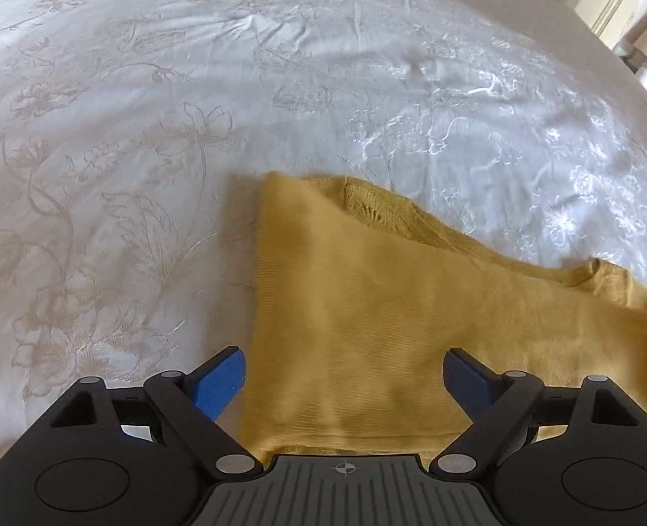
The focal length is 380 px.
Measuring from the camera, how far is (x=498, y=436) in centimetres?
6.6

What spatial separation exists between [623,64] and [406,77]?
1.16 metres

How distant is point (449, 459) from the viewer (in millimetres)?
61

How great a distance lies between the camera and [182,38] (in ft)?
1.01

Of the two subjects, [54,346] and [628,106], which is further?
[628,106]

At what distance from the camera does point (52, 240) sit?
17.3 centimetres

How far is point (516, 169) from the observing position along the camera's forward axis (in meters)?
0.31

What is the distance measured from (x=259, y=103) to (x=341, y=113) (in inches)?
2.62

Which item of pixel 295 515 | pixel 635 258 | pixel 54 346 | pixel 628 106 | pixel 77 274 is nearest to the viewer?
pixel 295 515

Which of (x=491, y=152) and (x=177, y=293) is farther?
(x=491, y=152)

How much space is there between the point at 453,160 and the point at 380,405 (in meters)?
0.21

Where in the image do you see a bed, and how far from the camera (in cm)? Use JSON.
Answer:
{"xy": [148, 132], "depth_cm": 23.1}

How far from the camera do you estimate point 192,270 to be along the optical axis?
0.625 ft

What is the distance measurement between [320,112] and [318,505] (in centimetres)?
28.1

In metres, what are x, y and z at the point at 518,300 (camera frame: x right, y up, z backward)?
(0.133, -0.026, -0.231)

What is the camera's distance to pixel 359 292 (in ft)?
0.68

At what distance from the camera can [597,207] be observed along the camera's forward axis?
0.33 metres

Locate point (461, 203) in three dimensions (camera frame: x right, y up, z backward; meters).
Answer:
(0.104, 0.045, -0.269)
